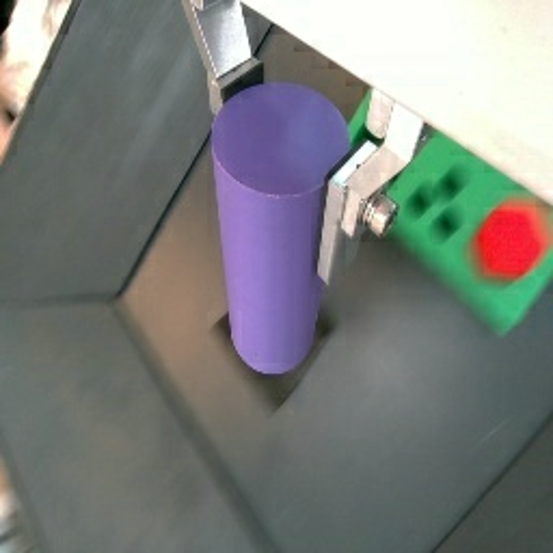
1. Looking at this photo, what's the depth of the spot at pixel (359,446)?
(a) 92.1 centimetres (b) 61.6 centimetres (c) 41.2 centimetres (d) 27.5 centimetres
(c) 41.2 centimetres
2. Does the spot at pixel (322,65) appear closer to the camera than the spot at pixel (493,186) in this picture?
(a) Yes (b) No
(b) No
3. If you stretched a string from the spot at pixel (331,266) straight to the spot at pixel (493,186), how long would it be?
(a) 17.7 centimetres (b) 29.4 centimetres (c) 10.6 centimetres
(b) 29.4 centimetres
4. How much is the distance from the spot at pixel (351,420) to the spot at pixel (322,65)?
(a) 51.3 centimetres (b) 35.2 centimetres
(b) 35.2 centimetres
